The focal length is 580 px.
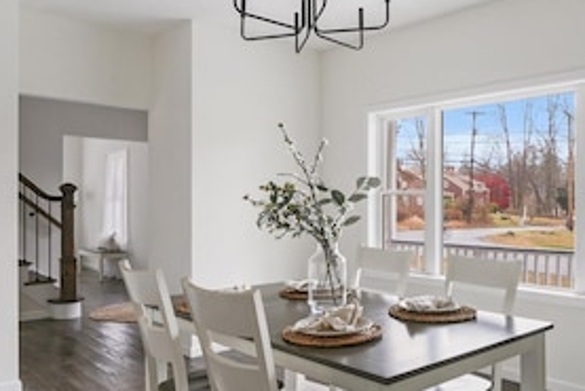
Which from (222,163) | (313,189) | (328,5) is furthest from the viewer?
(222,163)

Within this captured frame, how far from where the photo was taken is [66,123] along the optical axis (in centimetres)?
867

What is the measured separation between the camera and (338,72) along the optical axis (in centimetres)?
530

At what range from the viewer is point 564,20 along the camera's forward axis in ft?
11.5

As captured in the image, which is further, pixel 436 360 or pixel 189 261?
pixel 189 261

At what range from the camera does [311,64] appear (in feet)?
17.8

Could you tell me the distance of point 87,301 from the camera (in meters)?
7.63

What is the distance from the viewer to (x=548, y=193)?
12.4ft

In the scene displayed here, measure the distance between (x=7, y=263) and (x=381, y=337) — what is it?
2895 mm

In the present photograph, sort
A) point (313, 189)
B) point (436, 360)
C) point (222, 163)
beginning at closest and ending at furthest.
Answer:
point (436, 360) → point (313, 189) → point (222, 163)

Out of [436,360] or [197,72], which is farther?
[197,72]

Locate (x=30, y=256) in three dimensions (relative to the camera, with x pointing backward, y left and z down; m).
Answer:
(-8.46, 3.37, 0.83)

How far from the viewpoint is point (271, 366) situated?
182cm

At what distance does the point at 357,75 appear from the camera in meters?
5.10

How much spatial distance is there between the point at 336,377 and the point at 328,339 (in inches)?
8.4

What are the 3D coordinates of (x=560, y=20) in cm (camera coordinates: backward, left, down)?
(-353, -172, -112)

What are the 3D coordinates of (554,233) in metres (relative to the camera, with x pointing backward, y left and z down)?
(-3.71, -1.78, 0.26)

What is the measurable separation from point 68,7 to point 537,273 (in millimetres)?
3920

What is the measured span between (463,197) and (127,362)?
2.88 meters

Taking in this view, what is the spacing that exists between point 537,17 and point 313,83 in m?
2.26

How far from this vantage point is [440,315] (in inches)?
90.9

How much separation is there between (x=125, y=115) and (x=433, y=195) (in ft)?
12.6
